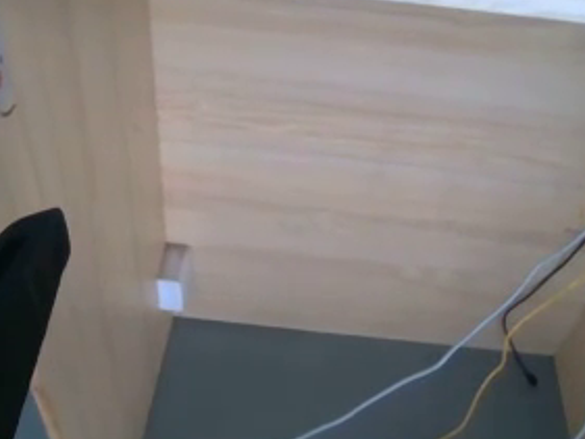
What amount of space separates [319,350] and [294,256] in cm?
22.4

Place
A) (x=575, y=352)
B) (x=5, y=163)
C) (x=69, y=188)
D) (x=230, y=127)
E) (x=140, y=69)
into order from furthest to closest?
(x=575, y=352), (x=230, y=127), (x=140, y=69), (x=69, y=188), (x=5, y=163)

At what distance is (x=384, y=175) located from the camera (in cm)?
108.4

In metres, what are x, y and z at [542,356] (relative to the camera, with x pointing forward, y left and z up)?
(1.362, -0.491, -0.272)

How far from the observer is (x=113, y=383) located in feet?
3.02

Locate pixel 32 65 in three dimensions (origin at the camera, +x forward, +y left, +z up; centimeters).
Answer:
(55.2, 20.3, 11.9)

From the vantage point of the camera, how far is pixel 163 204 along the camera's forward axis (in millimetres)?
1158

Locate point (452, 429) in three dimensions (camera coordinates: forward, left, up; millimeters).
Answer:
(1248, -291, -383)

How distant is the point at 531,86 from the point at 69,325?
67.1cm

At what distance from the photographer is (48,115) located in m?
0.60

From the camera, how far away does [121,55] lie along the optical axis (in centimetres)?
81.4

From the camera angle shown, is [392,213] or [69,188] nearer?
[69,188]

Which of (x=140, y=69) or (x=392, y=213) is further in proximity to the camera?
(x=392, y=213)

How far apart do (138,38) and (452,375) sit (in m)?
0.85

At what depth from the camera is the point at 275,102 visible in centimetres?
100.5

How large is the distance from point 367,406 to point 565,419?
368 millimetres

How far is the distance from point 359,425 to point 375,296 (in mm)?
235

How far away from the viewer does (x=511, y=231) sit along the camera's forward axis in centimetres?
114.9

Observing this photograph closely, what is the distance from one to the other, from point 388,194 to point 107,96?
501 millimetres

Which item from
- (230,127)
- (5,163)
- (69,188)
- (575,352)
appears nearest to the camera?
(5,163)

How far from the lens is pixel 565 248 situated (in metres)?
1.17

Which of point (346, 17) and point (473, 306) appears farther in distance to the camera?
point (473, 306)

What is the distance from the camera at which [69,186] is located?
674 mm
